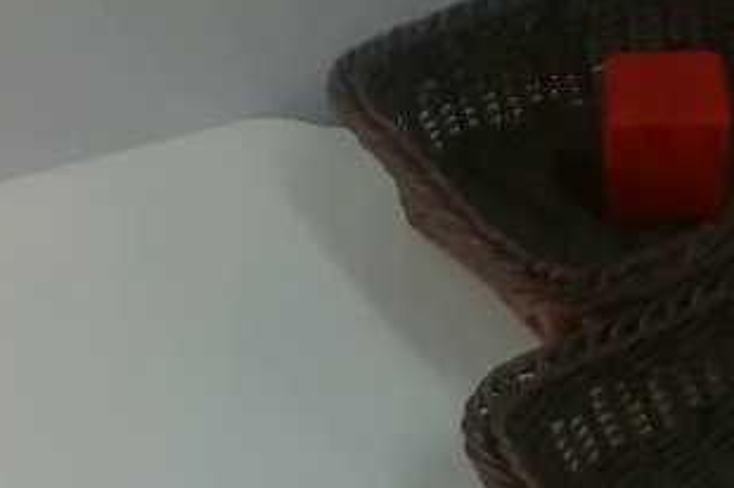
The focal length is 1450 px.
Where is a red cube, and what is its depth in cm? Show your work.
Location: (664, 95)
Opposite edges: (664, 53), (669, 216)
Apparent size = √((669 − 664)² + (216 − 53)²) = 163 px
True size ≈ 6.7 cm
Distance from the camera = focal length × true size ÷ apparent size = 1450 × 6.7 ÷ 163 = 59.6 cm
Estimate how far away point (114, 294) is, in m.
0.64
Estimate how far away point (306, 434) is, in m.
0.58
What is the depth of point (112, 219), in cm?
67.2
